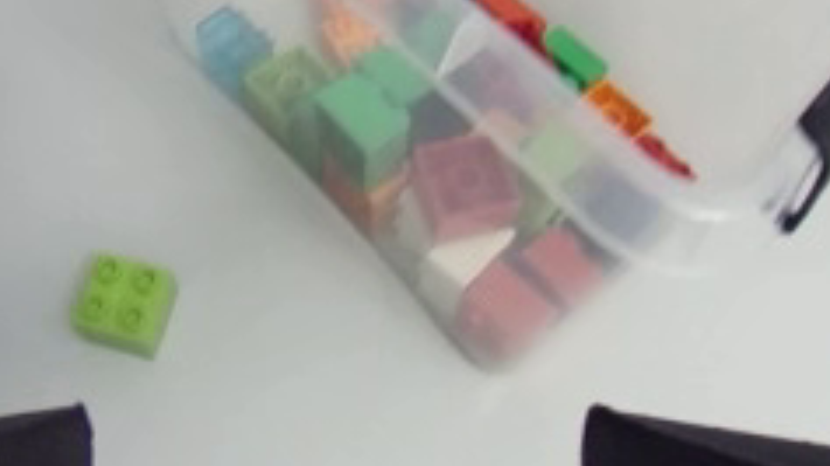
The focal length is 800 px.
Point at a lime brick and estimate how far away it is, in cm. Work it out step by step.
Location: (127, 299)
Endpoints: (108, 349), (138, 259)
Apparent size = √((138 − 108)² + (349 − 259)²) = 95 px
Physical size ≈ 3.6 cm
Distance = focal length × physical size ÷ apparent size = 800 × 3.6 ÷ 95 = 30.3 cm
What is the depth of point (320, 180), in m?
0.334
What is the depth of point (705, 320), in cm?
32.4
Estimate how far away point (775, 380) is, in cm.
31.2
